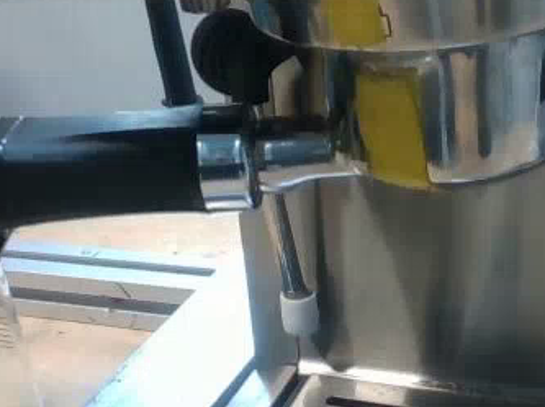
Prompt: quick q: pixel (131, 85) under 3m from the cam? Write 1 for yes and 0 for no.
Response: 1

Prompt: Pixel (139, 229) nearer to the lens than pixel (33, 85)? Write 1 for yes and 0 for no.
Response: 1

Prompt: Depth reading at pixel (123, 350), in m? Round it. Number only.
Response: 0.5

Prompt: Measured from the camera, is pixel (308, 232) farther than pixel (89, 93)? Write 1 for yes and 0 for no.
Response: 0

Prompt: Estimate depth: pixel (40, 23). (Unit: m) Round it. Number only.
Response: 1.3

